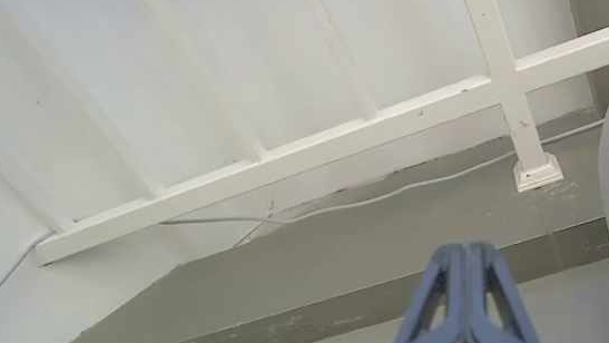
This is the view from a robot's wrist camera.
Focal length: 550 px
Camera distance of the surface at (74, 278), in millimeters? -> 1087 millimeters.
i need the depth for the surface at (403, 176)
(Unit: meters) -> 1.007 meters.
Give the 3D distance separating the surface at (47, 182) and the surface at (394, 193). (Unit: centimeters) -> 57.9 centimeters.
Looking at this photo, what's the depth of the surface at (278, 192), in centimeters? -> 115.0 centimeters.
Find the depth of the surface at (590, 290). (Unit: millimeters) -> 639 millimeters.
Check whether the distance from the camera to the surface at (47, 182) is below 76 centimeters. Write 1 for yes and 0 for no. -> 0
